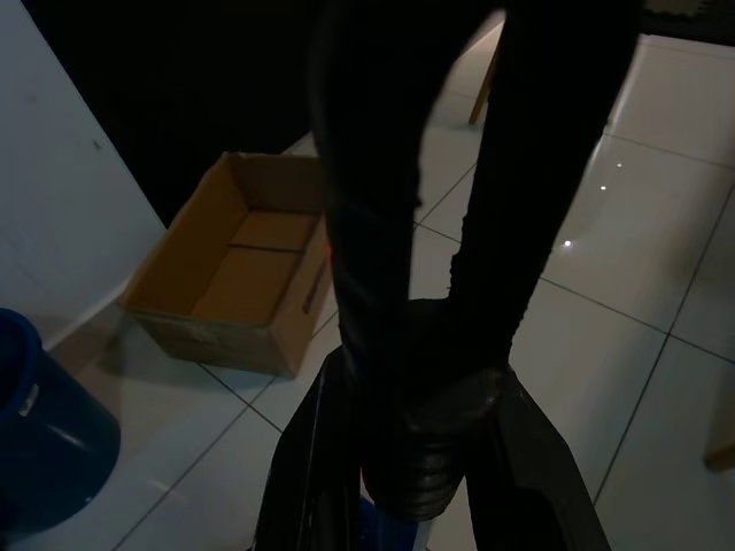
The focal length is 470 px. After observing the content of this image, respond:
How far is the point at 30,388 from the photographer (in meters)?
0.659

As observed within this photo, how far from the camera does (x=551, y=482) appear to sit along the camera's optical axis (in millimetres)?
65

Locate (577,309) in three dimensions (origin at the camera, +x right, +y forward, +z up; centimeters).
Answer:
(43.4, 94.6, -7.8)

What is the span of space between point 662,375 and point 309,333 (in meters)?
0.675

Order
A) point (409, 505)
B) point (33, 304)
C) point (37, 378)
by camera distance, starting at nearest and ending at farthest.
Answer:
point (409, 505), point (37, 378), point (33, 304)

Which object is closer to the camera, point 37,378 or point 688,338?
point 37,378

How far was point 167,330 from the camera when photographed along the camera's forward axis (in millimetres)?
856

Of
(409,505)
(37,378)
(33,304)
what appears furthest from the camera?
(33,304)

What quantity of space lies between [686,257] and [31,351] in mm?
1240

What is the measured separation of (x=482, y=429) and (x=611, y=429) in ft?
2.887

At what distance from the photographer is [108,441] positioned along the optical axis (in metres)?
0.836

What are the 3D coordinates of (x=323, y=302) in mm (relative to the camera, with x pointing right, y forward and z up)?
(-92, 1007, -67)

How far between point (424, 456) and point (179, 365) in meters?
0.986

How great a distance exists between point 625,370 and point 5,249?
112.7 centimetres

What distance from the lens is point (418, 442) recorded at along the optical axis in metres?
0.066

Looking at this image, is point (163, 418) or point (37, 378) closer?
point (37, 378)

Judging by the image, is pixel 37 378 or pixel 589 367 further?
pixel 589 367

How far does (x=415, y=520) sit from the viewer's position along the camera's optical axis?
93mm

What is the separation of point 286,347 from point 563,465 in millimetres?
803

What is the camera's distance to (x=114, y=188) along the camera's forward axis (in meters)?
0.887

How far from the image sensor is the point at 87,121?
2.638 feet

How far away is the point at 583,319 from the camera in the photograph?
93.2 cm

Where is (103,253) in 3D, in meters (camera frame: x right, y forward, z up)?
(-0.524, 0.923, 0.037)
